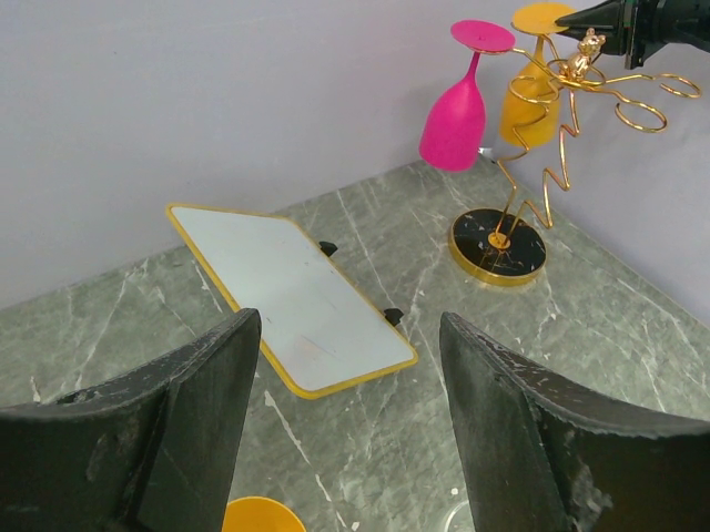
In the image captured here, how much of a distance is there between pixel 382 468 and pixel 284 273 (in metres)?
0.25

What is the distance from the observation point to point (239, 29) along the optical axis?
1.597 feet

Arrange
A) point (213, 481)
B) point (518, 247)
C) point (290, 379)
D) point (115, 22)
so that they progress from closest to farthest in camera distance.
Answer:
1. point (213, 481)
2. point (290, 379)
3. point (115, 22)
4. point (518, 247)

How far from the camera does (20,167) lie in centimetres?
45.6

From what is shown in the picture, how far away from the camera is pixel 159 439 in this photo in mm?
80

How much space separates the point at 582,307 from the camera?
2.113ft

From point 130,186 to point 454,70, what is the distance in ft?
1.77

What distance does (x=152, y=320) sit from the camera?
56.1 centimetres

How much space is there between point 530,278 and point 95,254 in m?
0.62

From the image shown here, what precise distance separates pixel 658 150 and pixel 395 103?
40.7cm

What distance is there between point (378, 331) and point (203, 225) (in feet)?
0.80

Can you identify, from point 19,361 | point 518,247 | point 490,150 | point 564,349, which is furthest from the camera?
point 490,150

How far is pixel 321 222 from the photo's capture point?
0.71 meters

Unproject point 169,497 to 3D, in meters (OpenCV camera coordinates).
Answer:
(-0.037, 0.045, 0.085)

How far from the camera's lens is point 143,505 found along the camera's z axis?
2.96 inches

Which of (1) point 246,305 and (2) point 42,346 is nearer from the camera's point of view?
(1) point 246,305

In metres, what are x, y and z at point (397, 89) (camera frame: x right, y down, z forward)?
(0.069, -0.286, 0.687)

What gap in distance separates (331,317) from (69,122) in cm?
34.9

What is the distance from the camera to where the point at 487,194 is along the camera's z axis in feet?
2.62

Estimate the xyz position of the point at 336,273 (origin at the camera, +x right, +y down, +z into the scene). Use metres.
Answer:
(-0.024, 0.006, 0.601)

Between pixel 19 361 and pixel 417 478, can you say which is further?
pixel 19 361

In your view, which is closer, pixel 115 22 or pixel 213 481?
pixel 213 481

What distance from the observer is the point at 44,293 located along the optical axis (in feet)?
1.88
